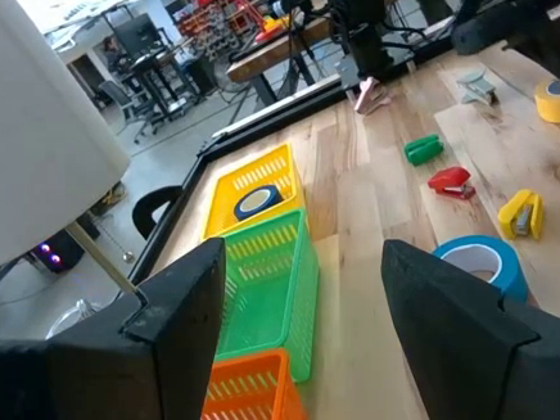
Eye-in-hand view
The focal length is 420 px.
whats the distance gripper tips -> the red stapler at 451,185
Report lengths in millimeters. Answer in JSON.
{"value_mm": 300}

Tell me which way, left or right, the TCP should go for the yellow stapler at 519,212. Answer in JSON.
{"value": "right"}

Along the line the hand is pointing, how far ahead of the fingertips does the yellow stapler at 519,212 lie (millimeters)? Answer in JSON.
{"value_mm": 185}

